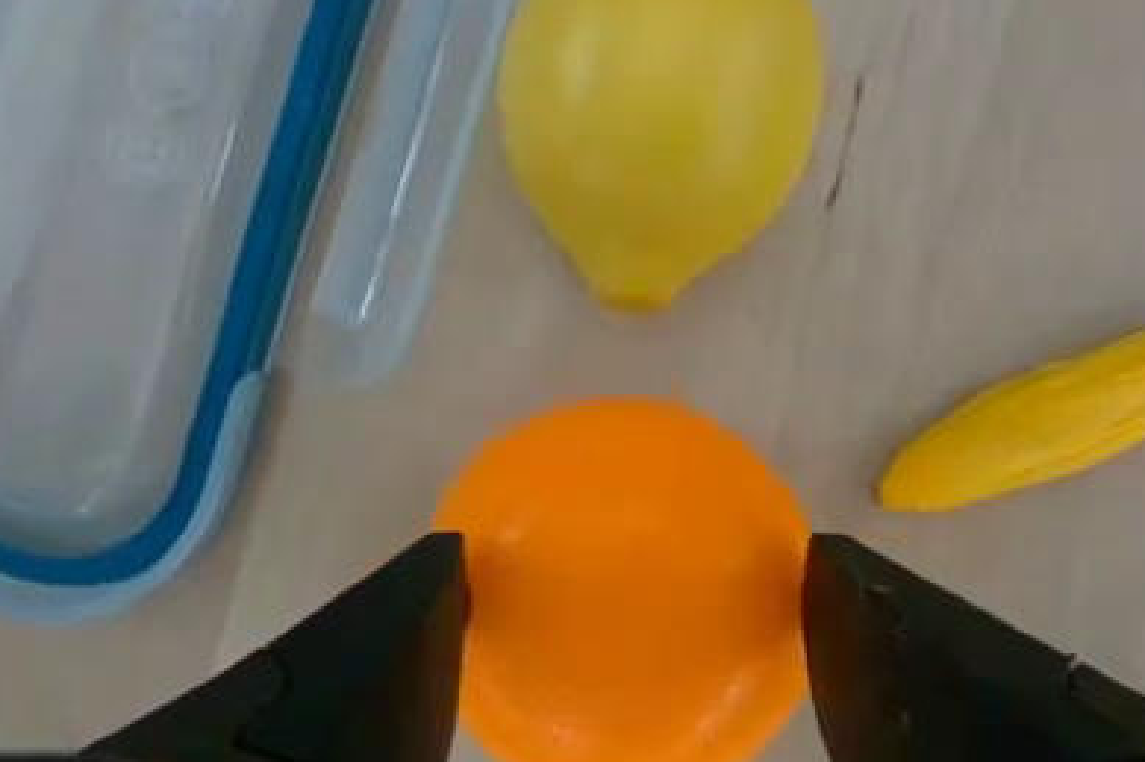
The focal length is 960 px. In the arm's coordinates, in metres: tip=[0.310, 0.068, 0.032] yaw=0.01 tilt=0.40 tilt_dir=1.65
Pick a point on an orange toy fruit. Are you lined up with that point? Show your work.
Orange toy fruit: pixel (634, 598)
Where the gripper would land: (627, 581)
Offset right in the picture: about 0.000 m
Offset up in the picture: about -0.002 m
Picture right, in the arm's axes = (cos(yaw), sin(yaw)) = (cos(0.01), sin(0.01)) = (1.000, 0.010)
Picture up, in the arm's axes = (-sin(yaw), cos(yaw)) = (-0.010, 1.000)
Move = offset right * picture right + offset up * picture up = 0.000 * (1.000, 0.010) + (-0.002) * (-0.010, 1.000) = (0.000, -0.002) m
Target = tip + move = (0.310, 0.068) + (0.000, -0.002) = (0.310, 0.066) m
Distance to move = sqrt(0.000^2 + (-0.002)^2) = 0.002 m
Lined up (within 0.02 m)? 0.002 < 0.02, so yes
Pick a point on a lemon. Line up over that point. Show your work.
Lemon: pixel (657, 83)
Where the gripper would land: (627, 581)
Offset right in the picture: about 0.004 m
Offset up in the picture: about 0.057 m
Picture right, in the arm's axes = (cos(yaw), sin(yaw)) = (cos(0.01), sin(0.01)) = (1.000, 0.010)
Picture up, in the arm's axes = (-sin(yaw), cos(yaw)) = (-0.010, 1.000)
Move = offset right * picture right + offset up * picture up = 0.004 * (1.000, 0.010) + 0.057 * (-0.010, 1.000) = (0.003, 0.057) m
Target = tip + move = (0.310, 0.068) + (0.003, 0.057) = (0.313, 0.125) m
Distance to move = sqrt(0.003^2 + 0.057^2) = 0.057 m
Lined up already (within 0.02 m)? 0.057 >= 0.02, so no
